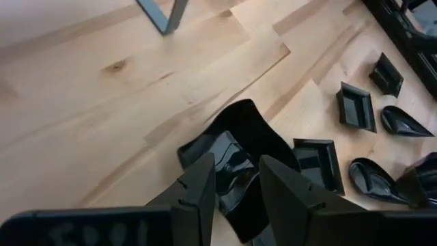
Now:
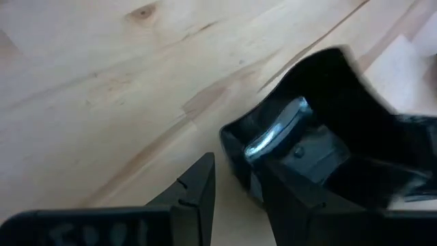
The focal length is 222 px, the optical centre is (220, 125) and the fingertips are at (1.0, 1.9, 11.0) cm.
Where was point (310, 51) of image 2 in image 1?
[241, 94]
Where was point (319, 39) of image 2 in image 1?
[249, 85]
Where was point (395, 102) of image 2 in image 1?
[305, 128]
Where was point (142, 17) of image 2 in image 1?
[115, 70]
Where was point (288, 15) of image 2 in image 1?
[225, 67]
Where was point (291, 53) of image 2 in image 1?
[227, 96]
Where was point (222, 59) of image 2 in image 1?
[175, 101]
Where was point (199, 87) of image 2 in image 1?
[157, 122]
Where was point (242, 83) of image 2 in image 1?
[190, 118]
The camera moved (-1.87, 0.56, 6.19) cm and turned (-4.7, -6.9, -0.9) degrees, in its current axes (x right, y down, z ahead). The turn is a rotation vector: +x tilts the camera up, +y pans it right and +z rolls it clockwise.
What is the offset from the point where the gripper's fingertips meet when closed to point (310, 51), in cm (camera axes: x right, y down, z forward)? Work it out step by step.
Match in image 1: (241, 94)
Lens distortion: small
With the camera's turn undone = (241, 94) rotated by (4.7, 6.9, 0.9) degrees = (270, 75)
Shift in x = 270 - 310 = -40 px
Pixels from centre = 270 - 220 = 50 px
Depth = (focal length · move right - pixels from centre · move ahead) / shift = (222 · (-1.87) - 50 · 6.19) / (-40) = (-415.14 - 309.5) / (-40) = -724.64 / (-40) = 18.1 cm
Right of the camera = (x - centre x) · depth / focal length = (310 - 220) · 18.1 / 222 = 7.3 cm
Down from the camera = (y - centre y) · depth / focal length = (51 - 125) · 18.1 / 222 = -6.0 cm
From the fingertips = (right, down, depth) - fingertips = (7.3, -6.0, 18.1) - (1.0, 1.9, 11.0) = (6.3, -7.9, 7.1) cm
Between the fingers? no
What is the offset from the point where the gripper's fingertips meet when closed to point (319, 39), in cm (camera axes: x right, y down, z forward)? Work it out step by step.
Match in image 1: (249, 85)
Lens distortion: small
With the camera's turn undone = (249, 85) rotated by (4.7, 6.9, 0.9) degrees = (278, 65)
Shift in x = 278 - 319 = -41 px
Pixels from centre = 278 - 220 = 58 px
Depth = (focal length · move right - pixels from centre · move ahead) / shift = (222 · (-1.87) - 58 · 6.19) / (-41) = (-415.14 - 359.02) / (-41) = -774.16 / (-41) = 18.9 cm
Right of the camera = (x - centre x) · depth / focal length = (319 - 220) · 18.9 / 222 = 8.4 cm
Down from the camera = (y - centre y) · depth / focal length = (39 - 125) · 18.9 / 222 = -7.3 cm
From the fingertips = (right, down, depth) - fingertips = (8.4, -7.3, 18.9) - (1.0, 1.9, 11.0) = (7.4, -9.2, 7.9) cm
Between the fingers? no
